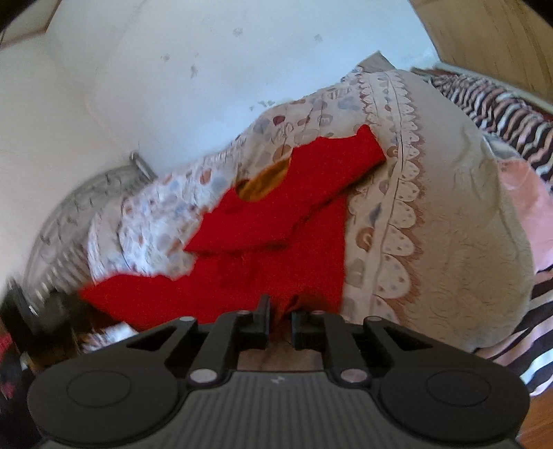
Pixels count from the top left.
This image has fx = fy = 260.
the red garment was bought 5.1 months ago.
Q: Does the beige patterned pillow seen at (449,214) appear closer to the camera than the point seen at (69,225) in this picture? Return a boolean.
A: True
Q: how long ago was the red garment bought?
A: it was bought 5.1 months ago.
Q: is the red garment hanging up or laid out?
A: it's laid out on top of the bedding.
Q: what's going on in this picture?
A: a tilted wrist or gripper camera view shows a red garment lying on pale patterned bedding, with black gripper parts along the bottom edge.
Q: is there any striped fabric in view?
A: yes, there's black and white striped fabric on the right side.
